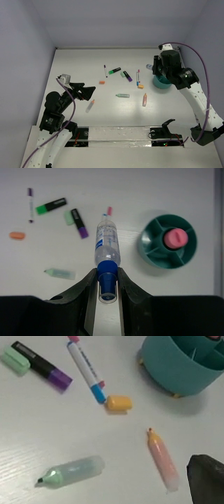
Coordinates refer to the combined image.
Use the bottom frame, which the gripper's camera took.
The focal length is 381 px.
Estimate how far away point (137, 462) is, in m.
0.564
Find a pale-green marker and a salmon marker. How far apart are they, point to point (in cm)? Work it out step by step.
Pale-green marker: pixel (73, 471), depth ≈ 49.2 cm
Salmon marker: pixel (163, 460), depth ≈ 58.1 cm
Difference in the image plane ≈ 13.4 cm
Depth difference = 58.1 - 49.2 = 8.9 cm
Distance = sqrt(difference in the image plane^2 + depth difference^2) = sqrt(13.4^2 + 8.9^2) = 16.1 cm
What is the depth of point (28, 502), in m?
0.448
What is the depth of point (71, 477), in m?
0.489
